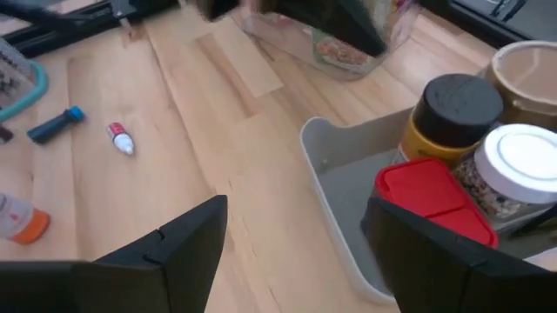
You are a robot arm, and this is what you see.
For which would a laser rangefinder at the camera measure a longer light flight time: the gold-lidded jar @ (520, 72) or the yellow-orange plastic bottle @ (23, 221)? the yellow-orange plastic bottle
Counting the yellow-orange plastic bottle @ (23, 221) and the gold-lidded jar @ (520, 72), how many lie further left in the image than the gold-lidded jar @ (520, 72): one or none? one
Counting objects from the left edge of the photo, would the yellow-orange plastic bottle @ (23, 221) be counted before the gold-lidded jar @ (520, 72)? yes
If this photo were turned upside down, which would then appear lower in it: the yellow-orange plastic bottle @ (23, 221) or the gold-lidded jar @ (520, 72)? the gold-lidded jar
